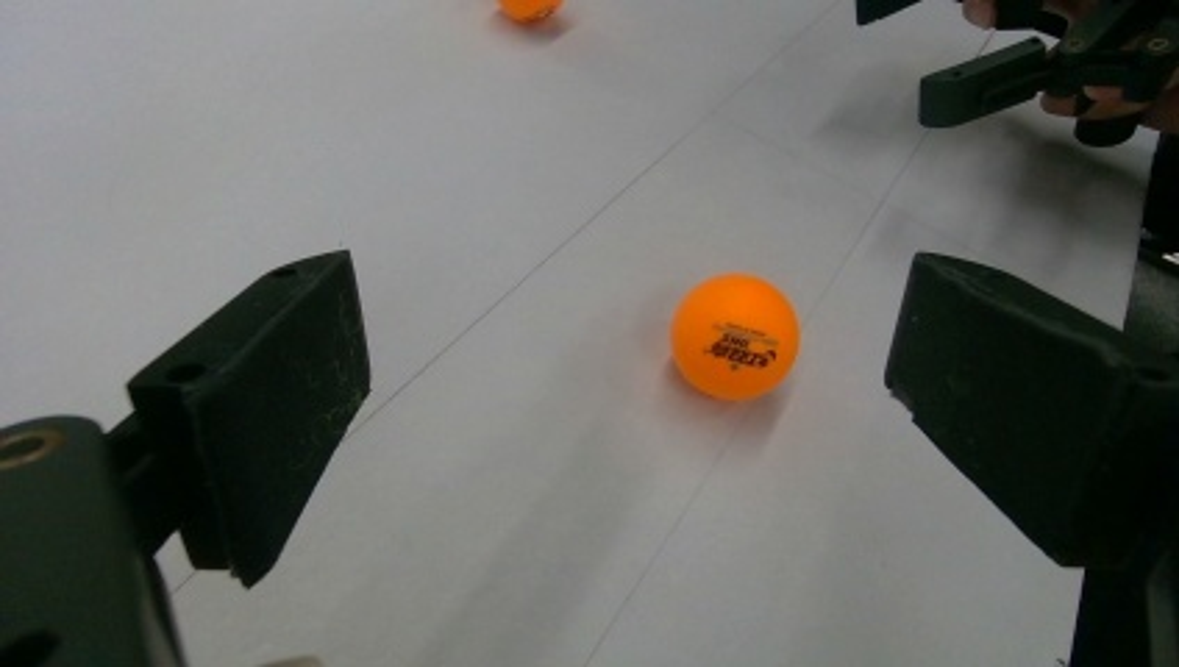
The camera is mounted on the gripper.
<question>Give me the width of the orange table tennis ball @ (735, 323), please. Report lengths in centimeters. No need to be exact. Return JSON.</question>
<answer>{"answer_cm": 4}</answer>
